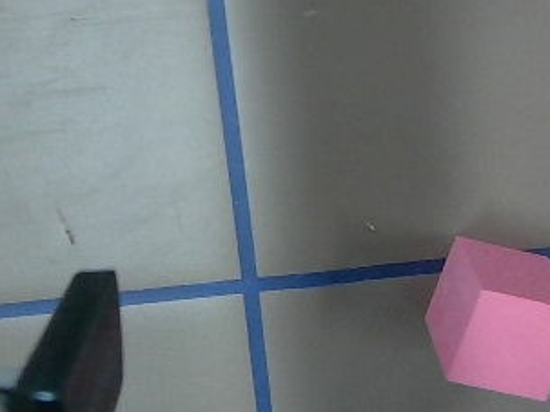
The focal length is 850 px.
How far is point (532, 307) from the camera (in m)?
0.459
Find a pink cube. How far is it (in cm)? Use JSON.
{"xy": [501, 313], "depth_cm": 45.9}
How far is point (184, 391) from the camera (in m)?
0.538
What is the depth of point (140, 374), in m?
0.533
